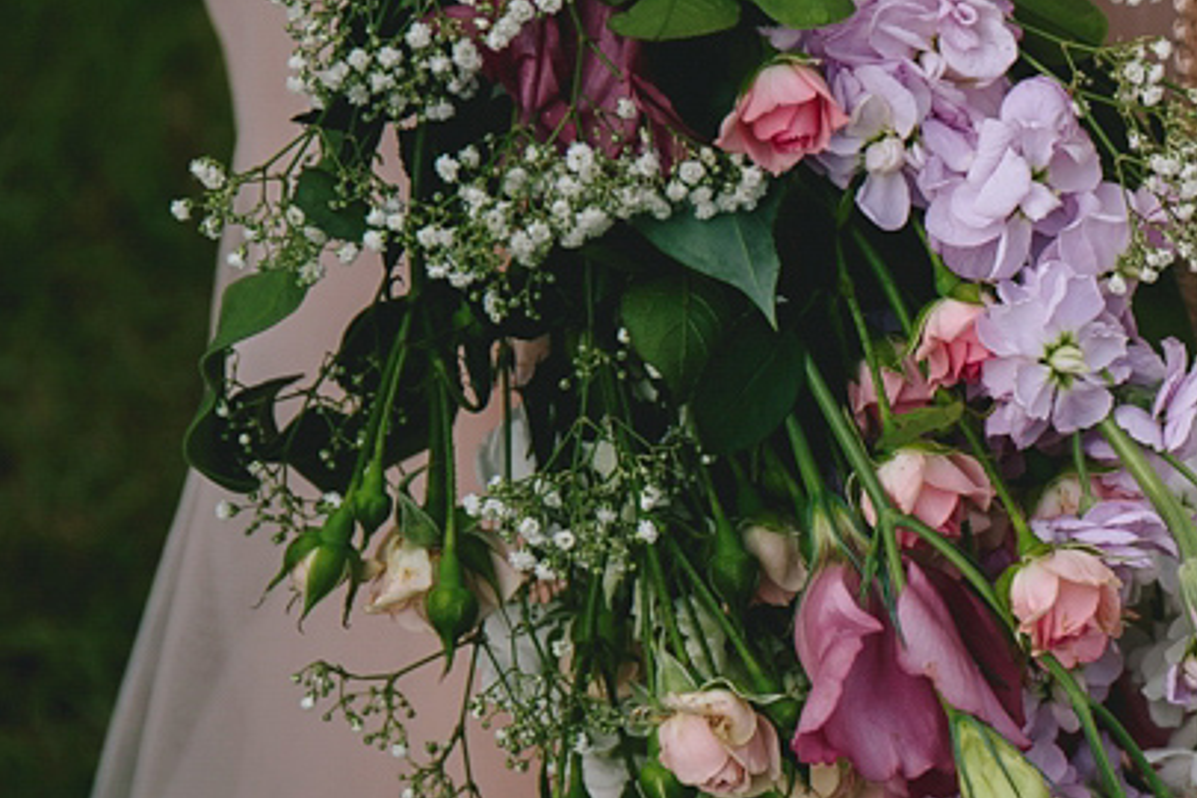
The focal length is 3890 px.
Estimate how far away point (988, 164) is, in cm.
80.8
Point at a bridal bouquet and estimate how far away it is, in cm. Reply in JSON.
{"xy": [805, 385], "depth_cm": 83.2}
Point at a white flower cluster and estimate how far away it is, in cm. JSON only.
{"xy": [548, 205], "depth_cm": 80.2}
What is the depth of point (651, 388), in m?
0.84
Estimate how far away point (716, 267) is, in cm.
80.8
